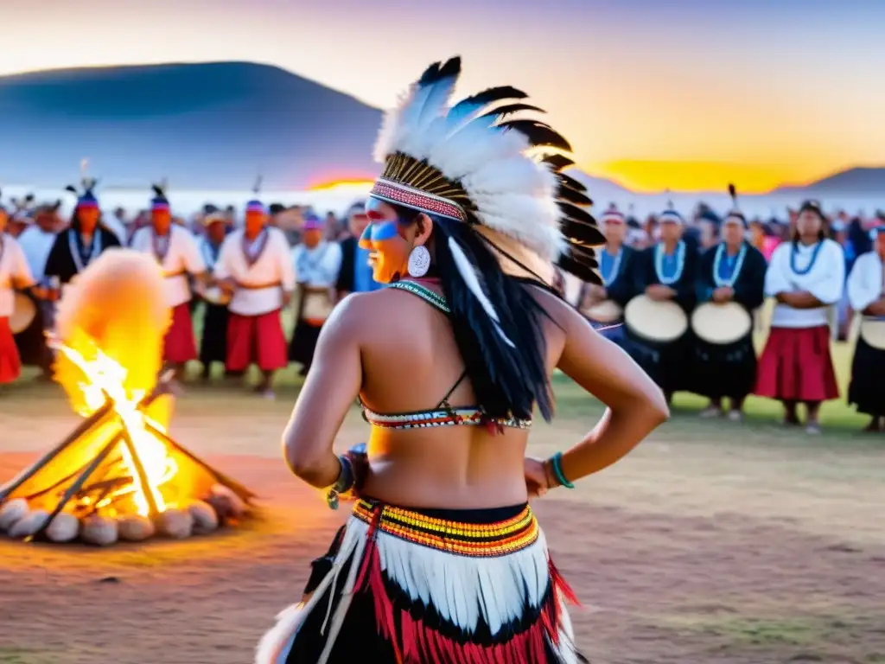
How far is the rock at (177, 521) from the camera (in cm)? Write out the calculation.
Edge pixels: (157, 523), (193, 523)
Actual size ≈ 17.7 cm
Size in pixels = 193 - 157 = 36 px
Focal length ≈ 1240 px
Depth = focal length × actual size / size in pixels = 1240 × 17.7 / 36 = 609.7 cm
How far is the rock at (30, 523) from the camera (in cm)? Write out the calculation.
Edge pixels: (11, 537), (46, 511)
Actual size ≈ 21.0 cm
Size in pixels = √((46 - 11)² + (537 - 511)²) = 44 px
Depth = focal length × actual size / size in pixels = 1240 × 21.0 / 44 = 591.8 cm
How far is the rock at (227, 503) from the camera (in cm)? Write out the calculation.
Edge pixels: (213, 488), (245, 517)
Actual size ≈ 22.2 cm
Size in pixels = √((245 - 213)² + (517 - 488)²) = 43 px
Depth = focal length × actual size / size in pixels = 1240 × 22.2 / 43 = 640.2 cm
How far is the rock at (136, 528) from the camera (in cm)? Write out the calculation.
Edge pixels: (118, 528), (155, 528)
Actual size ≈ 17.9 cm
Size in pixels = 155 - 118 = 37 px
Depth = focal length × actual size / size in pixels = 1240 × 17.9 / 37 = 599.9 cm
